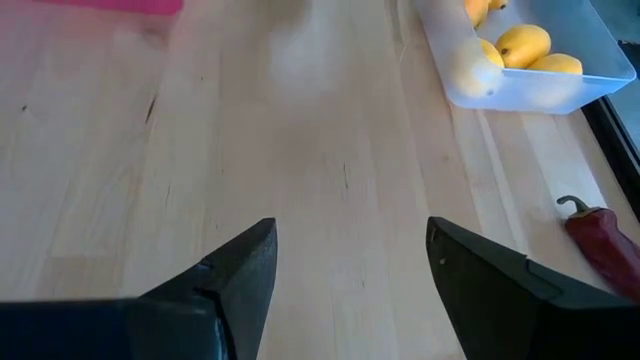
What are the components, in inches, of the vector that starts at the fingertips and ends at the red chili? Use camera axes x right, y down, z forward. (9.5, 1.7, 6.6)
